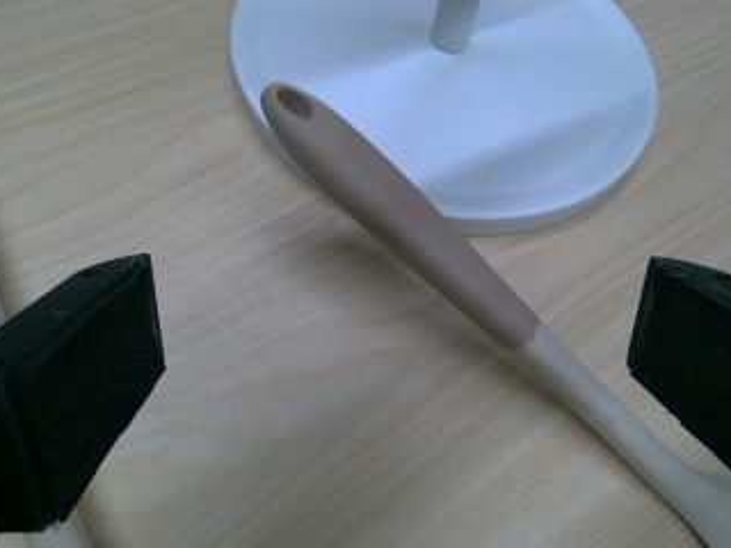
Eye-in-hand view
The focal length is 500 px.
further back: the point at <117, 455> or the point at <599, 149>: the point at <599, 149>
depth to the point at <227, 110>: 22 cm
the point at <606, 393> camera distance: 17 cm
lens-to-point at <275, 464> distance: 16 cm
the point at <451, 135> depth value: 22 cm
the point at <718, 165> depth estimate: 24 cm
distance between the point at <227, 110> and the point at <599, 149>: 17 cm
